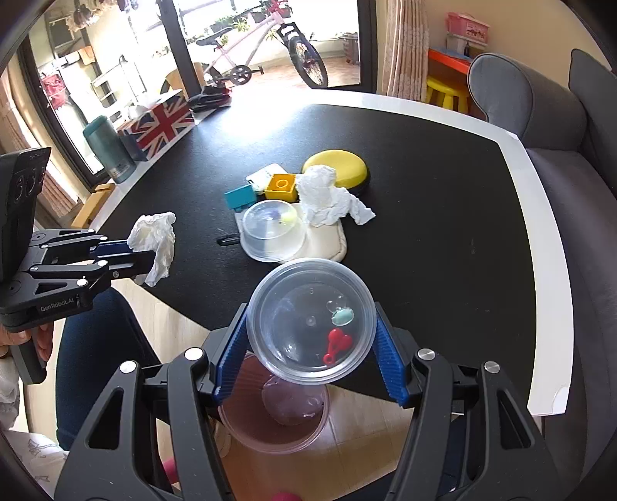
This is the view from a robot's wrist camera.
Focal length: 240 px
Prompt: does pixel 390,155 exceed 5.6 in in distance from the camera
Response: Yes

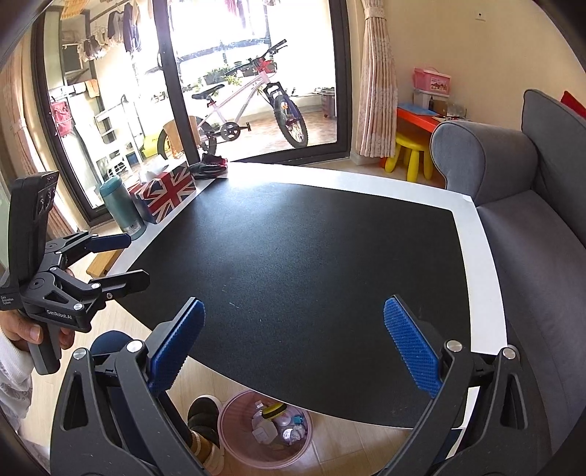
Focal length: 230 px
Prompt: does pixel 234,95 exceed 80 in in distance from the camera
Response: No

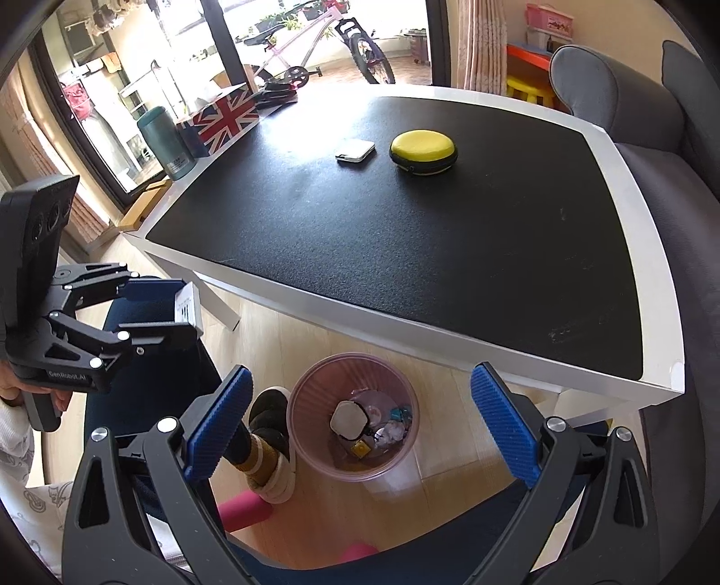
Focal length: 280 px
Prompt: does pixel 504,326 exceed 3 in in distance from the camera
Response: Yes

